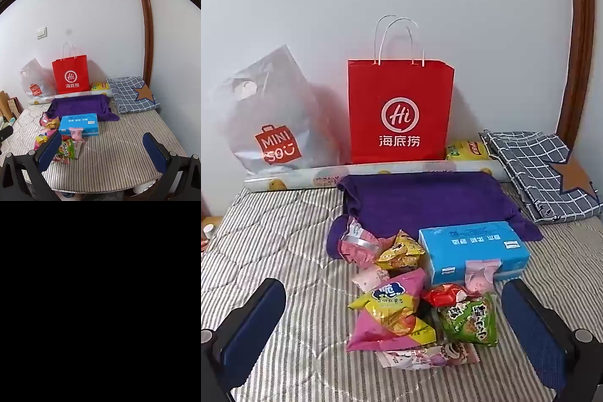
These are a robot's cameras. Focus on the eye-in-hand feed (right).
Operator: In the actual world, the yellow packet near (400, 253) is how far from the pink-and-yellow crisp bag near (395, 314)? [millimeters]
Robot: 85 mm
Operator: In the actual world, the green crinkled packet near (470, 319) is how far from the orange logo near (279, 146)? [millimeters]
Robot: 510 mm
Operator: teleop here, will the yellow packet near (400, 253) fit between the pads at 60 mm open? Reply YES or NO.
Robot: YES
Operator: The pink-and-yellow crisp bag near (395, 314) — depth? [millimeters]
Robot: 266 mm
